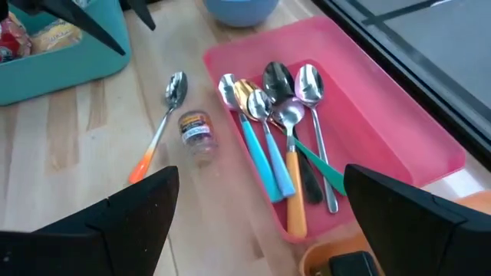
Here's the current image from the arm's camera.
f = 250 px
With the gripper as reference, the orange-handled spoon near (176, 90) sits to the left.
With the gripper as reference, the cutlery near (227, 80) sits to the left.
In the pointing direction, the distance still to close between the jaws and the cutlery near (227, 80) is 25.5 centimetres.
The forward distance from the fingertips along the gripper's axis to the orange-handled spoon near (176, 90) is 25.7 centimetres.
